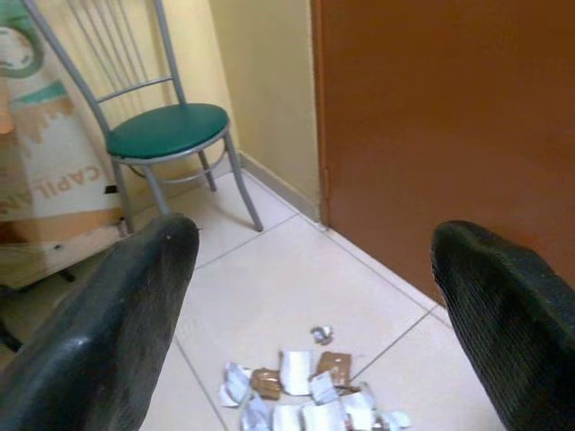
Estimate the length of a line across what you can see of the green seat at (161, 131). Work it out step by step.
Physical size ≈ 32.7 cm
Edges: (107, 143), (228, 117)
Apparent size = √((228 − 107)² + (143 − 117)²) = 124 px
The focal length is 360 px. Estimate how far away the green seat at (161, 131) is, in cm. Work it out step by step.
Distance from the camera = focal length × physical size ÷ apparent size = 360 × 32.7 ÷ 124 = 94.9 cm
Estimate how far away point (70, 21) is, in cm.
101.6
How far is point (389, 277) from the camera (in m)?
1.017
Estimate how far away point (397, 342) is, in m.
0.871
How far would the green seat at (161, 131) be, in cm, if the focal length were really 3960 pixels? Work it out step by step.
Distance from the camera = focal length × physical size ÷ apparent size = 3960 × 32.7 ÷ 124 = 1044.3 cm
